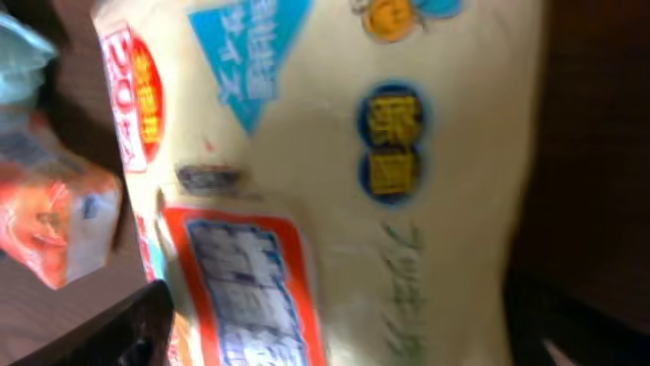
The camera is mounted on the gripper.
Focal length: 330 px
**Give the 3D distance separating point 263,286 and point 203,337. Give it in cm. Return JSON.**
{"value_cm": 3.2}

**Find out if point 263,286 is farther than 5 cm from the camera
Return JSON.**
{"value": true}

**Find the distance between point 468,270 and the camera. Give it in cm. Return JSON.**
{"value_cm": 6.4}

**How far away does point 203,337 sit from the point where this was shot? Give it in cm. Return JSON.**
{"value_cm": 9.2}

